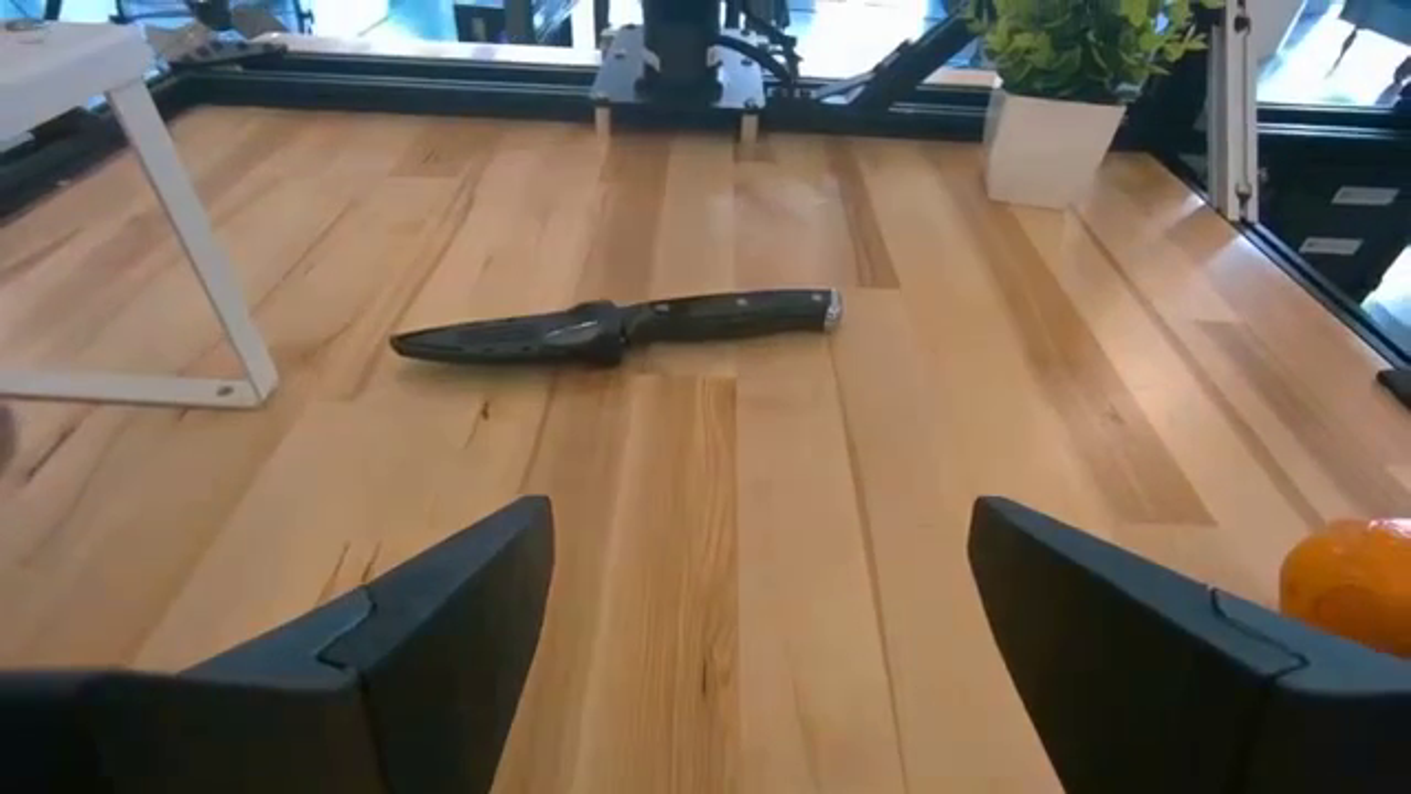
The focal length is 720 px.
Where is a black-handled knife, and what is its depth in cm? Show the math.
Location: (589, 331)
Edge pixels: (393, 346), (838, 318)
Span in pixels = √((838 − 393)² + (346 − 318)²) = 446 px
Physical span ≈ 19.7 cm
Depth = focal length × physical span / span in pixels = 720 × 19.7 / 446 = 31.8 cm
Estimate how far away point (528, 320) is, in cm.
31.1
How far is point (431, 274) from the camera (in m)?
0.363
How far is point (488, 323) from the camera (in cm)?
30.9
